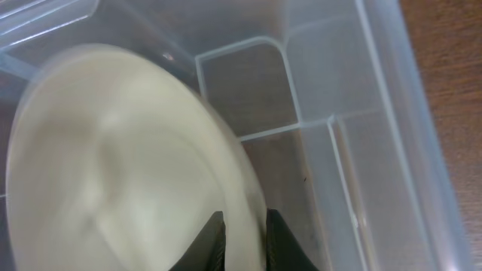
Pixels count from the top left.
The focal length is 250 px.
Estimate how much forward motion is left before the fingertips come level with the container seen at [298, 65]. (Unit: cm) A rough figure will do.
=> 12 centimeters
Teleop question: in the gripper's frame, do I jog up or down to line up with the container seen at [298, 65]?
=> Up
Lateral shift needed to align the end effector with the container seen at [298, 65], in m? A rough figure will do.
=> Right: 0.05 meters
